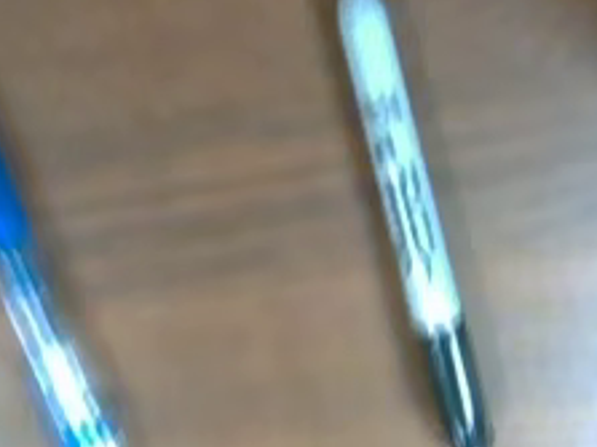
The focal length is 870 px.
Prompt: As seen in the photo, which lies farther from the camera: the spot at pixel <373, 274> or the spot at pixel <25, 14>?
Response: It's the spot at pixel <373, 274>.

Prompt: Tell me the distance between the camera and the spot at pixel <282, 282>.
Response: The depth is 215 millimetres.

Prompt: Depth estimate for the spot at pixel <151, 86>, please.
Response: About 194 millimetres.

Prompt: Given 370 millimetres, is the spot at pixel <544, 89> nearer the camera than that? Answer yes or no.
Response: Yes.

Prompt: In this picture, how far from the camera is the spot at pixel <258, 368>?
Response: The depth is 223 millimetres.

Prompt: In three-dimensional space, how far apart are the spot at pixel <73, 424> and the spot at pixel <25, 14>?
Response: The distance is about 105 millimetres.

Prompt: How long would a straight line from the spot at pixel <544, 89> to the spot at pixel <282, 282> be?
Response: I get 75 millimetres.

Prompt: Can you tell how far the spot at pixel <73, 424> is from the camera?
Response: I'd say 222 millimetres.

